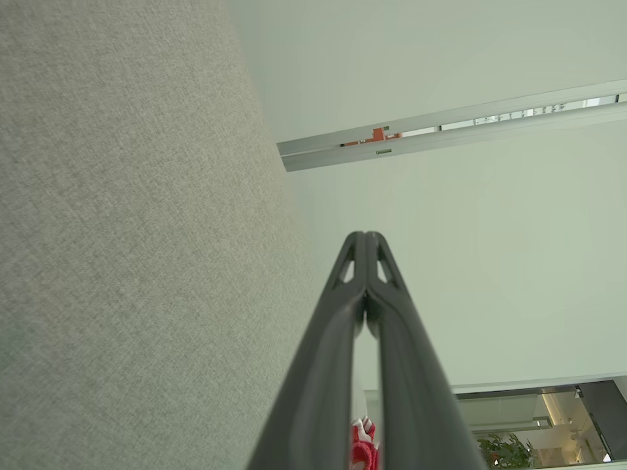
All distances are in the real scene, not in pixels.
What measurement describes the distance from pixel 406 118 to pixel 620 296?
788 millimetres

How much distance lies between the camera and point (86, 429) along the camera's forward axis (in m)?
0.159

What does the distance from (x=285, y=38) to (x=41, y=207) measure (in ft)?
2.024

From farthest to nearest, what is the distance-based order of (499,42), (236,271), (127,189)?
(499,42)
(236,271)
(127,189)

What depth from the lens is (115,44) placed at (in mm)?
190

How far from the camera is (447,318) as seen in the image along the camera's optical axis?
0.947 meters

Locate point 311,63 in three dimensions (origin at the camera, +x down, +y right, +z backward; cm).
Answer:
(-35.3, -0.3, -64.8)

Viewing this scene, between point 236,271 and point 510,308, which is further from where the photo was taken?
point 510,308

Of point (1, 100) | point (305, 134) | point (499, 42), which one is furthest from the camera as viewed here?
point (305, 134)

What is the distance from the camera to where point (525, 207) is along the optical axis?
0.711 m

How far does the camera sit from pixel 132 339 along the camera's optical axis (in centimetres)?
18.4

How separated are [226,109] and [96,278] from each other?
186 mm

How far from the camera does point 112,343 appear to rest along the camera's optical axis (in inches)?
6.85

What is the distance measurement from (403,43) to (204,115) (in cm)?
50.4

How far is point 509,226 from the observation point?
0.745 m

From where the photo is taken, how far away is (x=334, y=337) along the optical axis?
0.069 m

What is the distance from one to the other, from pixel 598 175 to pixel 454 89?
0.390 m

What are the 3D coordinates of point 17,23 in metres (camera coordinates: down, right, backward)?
(-0.093, -0.130, -0.144)

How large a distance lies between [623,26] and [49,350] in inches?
34.55

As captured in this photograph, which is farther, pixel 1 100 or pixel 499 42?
pixel 499 42

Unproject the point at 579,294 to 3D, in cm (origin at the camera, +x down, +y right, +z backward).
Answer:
(17.0, 74.2, -80.0)

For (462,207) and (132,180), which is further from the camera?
(462,207)

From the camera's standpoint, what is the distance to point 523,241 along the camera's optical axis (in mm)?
756
